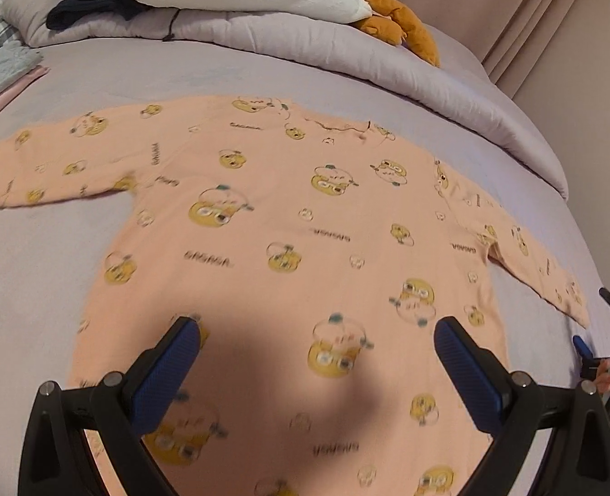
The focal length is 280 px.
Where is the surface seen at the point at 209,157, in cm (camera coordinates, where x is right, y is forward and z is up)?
(-8.2, 22.1, 7.6)

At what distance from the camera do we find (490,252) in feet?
0.863

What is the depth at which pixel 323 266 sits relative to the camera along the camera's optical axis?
7.76 inches

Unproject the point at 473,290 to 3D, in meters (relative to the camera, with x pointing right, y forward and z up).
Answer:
(0.157, 0.225, -0.041)

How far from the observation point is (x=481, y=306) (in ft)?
0.709

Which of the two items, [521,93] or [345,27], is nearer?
[345,27]

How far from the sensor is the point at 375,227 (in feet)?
0.767

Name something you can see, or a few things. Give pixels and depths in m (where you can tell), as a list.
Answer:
- orange plush toy (396,22)
- rolled quilt (329,48): 0.348 m
- peach long-sleeved shirt (302,234): 0.206 m
- lilac bed (14,288)

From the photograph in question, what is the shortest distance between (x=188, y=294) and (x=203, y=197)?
7.6 cm

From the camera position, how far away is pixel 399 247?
0.229 m

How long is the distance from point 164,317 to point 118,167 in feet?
0.454

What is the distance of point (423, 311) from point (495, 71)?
1.338 meters

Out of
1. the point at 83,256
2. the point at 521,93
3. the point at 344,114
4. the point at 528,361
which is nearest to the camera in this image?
the point at 83,256

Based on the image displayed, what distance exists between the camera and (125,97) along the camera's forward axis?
0.245 meters

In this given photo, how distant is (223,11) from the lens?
0.320m

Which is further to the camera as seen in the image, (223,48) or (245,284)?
(223,48)

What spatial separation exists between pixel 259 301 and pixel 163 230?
8.1 cm

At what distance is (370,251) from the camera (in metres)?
0.218
